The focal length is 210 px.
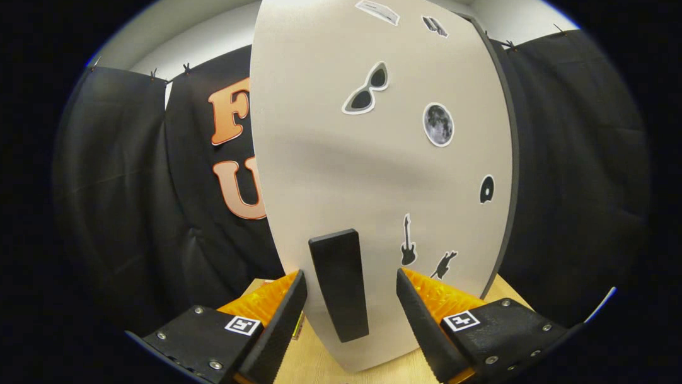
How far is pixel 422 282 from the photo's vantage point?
0.119 meters

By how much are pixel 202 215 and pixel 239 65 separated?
0.797 metres

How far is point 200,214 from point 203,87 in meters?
0.686

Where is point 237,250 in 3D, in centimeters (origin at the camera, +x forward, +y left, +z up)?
(85.7, 49.4, -31.9)

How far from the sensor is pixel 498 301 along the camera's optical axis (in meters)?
0.065

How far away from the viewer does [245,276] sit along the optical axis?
0.880 meters

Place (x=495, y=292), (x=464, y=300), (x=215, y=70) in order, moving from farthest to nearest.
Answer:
(x=215, y=70)
(x=495, y=292)
(x=464, y=300)

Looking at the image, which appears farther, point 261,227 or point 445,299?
point 261,227

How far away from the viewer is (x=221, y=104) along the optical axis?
69.9 centimetres

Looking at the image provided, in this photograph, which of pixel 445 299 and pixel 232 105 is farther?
pixel 232 105

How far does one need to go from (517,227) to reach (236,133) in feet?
4.497

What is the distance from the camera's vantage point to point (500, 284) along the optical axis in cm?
53.4

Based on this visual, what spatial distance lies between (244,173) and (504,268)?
54.34 inches

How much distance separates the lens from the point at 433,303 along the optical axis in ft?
0.302

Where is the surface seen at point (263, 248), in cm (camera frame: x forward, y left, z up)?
(82.8, 33.8, -28.1)

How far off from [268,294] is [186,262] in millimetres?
977

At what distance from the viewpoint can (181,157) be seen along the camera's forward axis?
74.1 centimetres

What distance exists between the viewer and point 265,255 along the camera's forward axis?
83.7 cm

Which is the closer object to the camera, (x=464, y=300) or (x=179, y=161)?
(x=464, y=300)

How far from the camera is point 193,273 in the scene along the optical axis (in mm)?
733

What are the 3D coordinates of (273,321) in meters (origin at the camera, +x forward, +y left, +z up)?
(0.080, 0.035, -0.075)

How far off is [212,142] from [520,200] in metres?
1.430

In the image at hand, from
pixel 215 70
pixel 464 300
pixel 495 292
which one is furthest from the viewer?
pixel 215 70
